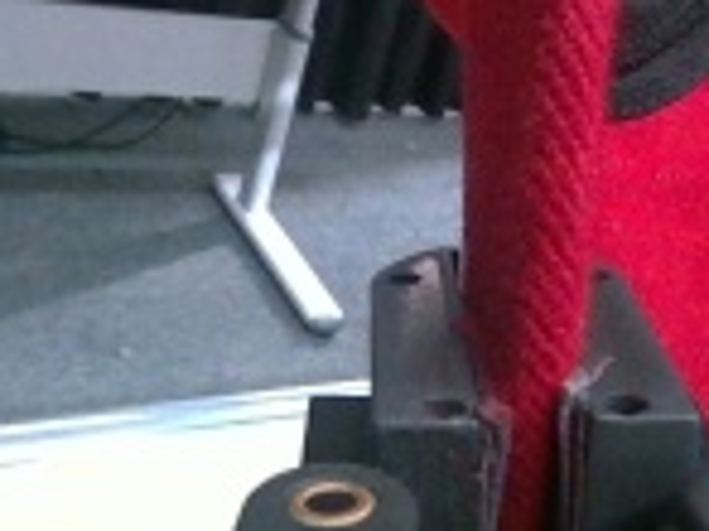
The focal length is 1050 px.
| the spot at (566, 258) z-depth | 0.08m |
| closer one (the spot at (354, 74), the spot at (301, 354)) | the spot at (301, 354) |
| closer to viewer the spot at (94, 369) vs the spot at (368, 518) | the spot at (368, 518) |
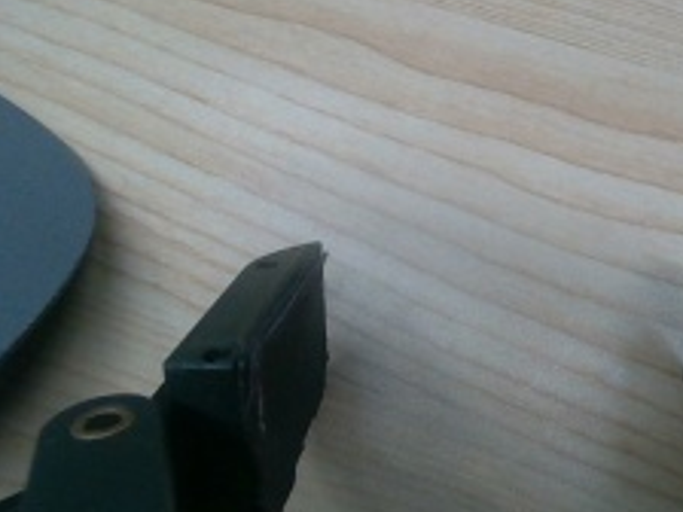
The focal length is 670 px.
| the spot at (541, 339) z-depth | 0.11m |
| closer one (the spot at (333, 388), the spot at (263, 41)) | the spot at (333, 388) |
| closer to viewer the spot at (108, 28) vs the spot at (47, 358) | the spot at (47, 358) |
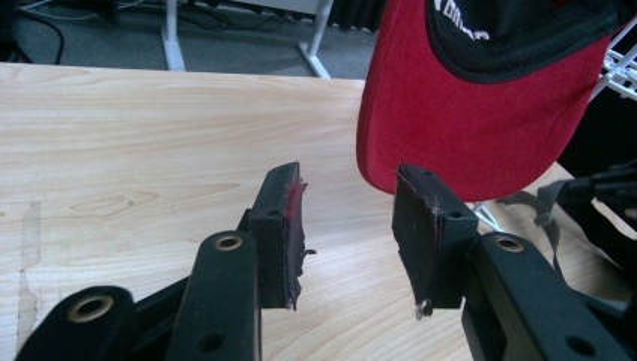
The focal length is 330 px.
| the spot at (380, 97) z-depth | 0.14m |
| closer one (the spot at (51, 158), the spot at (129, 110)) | the spot at (51, 158) |
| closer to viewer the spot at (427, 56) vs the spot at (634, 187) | the spot at (427, 56) |
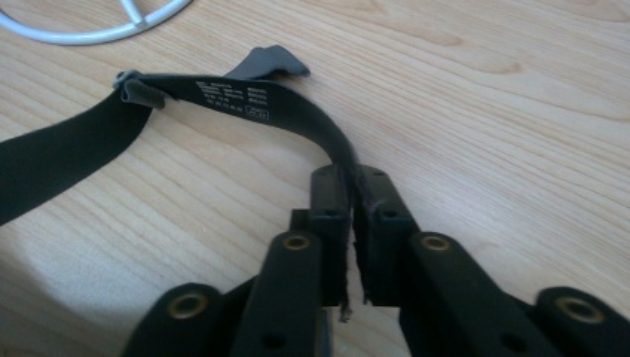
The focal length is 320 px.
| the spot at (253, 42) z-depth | 0.17m |
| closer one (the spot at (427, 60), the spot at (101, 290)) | the spot at (101, 290) |
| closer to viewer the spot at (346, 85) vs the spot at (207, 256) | the spot at (207, 256) |
